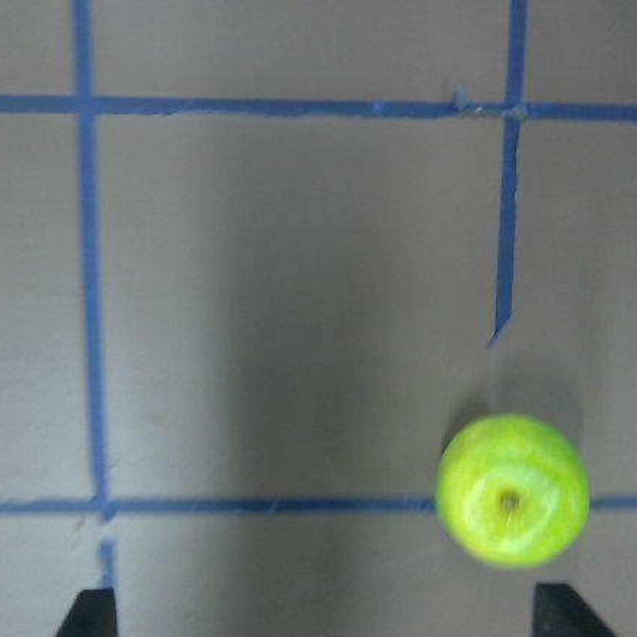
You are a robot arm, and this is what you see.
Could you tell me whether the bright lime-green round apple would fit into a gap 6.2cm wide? No.
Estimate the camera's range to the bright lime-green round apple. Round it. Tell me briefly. The bright lime-green round apple has a depth from the camera of 37cm.
